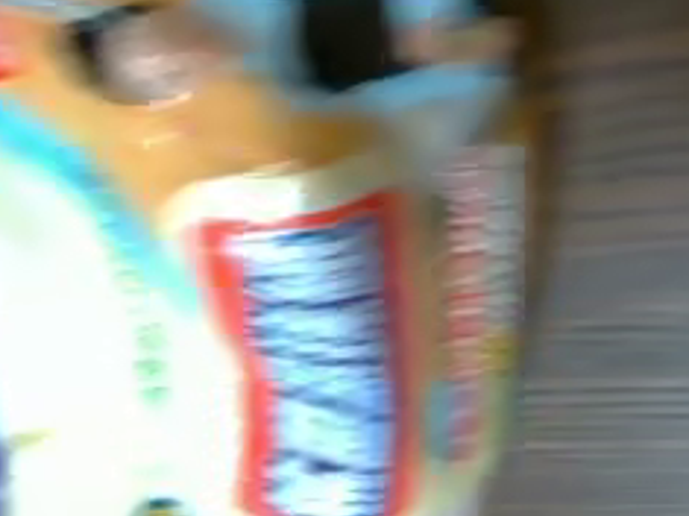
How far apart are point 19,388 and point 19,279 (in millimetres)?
28

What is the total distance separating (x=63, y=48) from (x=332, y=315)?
0.221 feet

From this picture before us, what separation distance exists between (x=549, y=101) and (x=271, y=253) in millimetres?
85

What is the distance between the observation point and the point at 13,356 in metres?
0.192

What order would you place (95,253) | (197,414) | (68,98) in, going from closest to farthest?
1. (68,98)
2. (95,253)
3. (197,414)

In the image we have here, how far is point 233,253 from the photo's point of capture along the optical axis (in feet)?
0.572

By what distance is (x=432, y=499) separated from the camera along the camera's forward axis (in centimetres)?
21.7

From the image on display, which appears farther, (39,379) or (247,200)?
(39,379)

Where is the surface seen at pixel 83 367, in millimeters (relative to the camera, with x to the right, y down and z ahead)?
(-51, 22, 194)

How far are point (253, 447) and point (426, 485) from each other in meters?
0.041

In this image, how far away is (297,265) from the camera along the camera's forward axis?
175mm

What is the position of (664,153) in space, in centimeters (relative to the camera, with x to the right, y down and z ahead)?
(7.5, -2.4, 21.7)

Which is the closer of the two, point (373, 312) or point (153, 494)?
point (373, 312)

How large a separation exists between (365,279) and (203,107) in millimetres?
45

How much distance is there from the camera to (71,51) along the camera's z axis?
15.0 cm

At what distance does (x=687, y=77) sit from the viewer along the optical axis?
0.207 meters

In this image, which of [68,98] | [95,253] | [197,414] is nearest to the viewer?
[68,98]

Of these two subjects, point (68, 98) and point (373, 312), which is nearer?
point (68, 98)

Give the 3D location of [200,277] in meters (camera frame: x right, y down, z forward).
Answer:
(-0.026, 0.004, 0.179)

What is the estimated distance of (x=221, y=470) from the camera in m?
0.207

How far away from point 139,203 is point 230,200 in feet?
0.053

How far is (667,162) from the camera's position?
0.712 ft

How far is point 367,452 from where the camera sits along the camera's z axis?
20.2 centimetres
